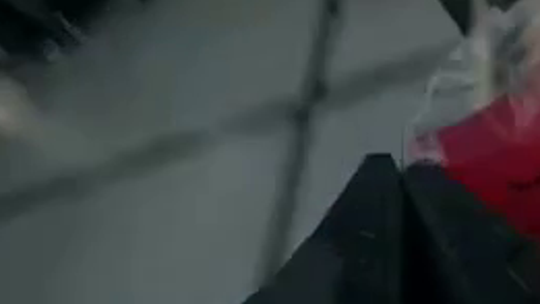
<question>Estimate the true distance between point (x=83, y=1) and point (x=164, y=108).
1. 5.7 feet 2. 2.7 feet</question>
<answer>1</answer>
<question>Checking: how far is point (x=387, y=92) from point (x=356, y=120)?
1. 0.1 feet 2. 0.4 feet 3. 0.2 feet</question>
<answer>2</answer>
<question>how far behind point (x=164, y=108), depth-wise, is point (x=52, y=154)?
1. 0.3 feet 2. 0.7 feet 3. 1.5 feet</question>
<answer>3</answer>
<question>Need depth of point (x=387, y=92) from the camera.
1. 13.3 feet 2. 20.1 feet 3. 8.8 feet 4. 5.8 feet</question>
<answer>4</answer>
<question>Would you say point (x=92, y=189) lies more than 20 feet from where the camera is?
1. Yes 2. No</question>
<answer>2</answer>
